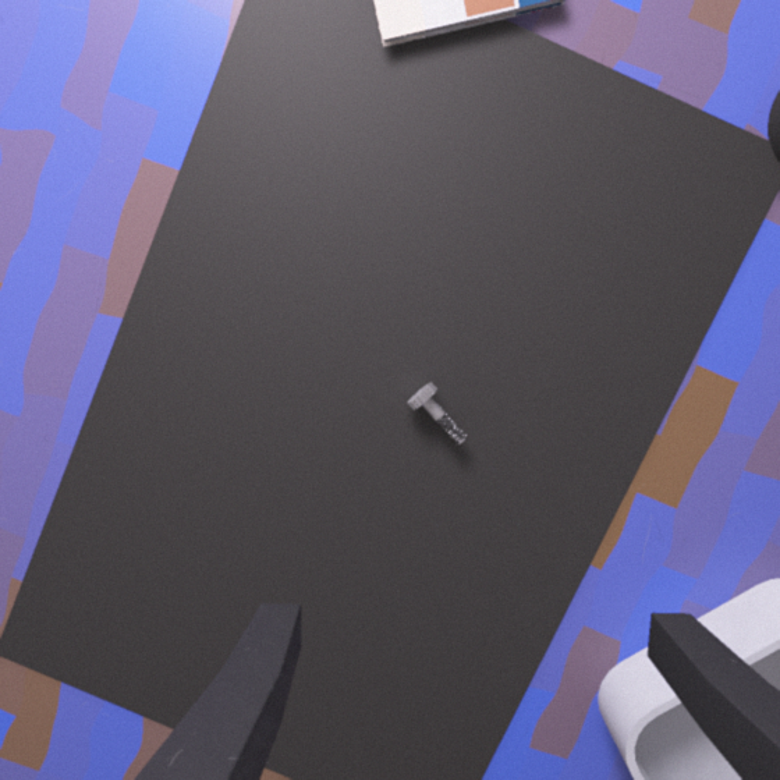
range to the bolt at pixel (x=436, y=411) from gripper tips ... 29.0 cm
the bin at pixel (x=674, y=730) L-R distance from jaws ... right: 20.8 cm
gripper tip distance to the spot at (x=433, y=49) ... 40.4 cm
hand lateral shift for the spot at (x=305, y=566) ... left: 8.5 cm
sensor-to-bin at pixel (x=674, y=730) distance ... 45.1 cm
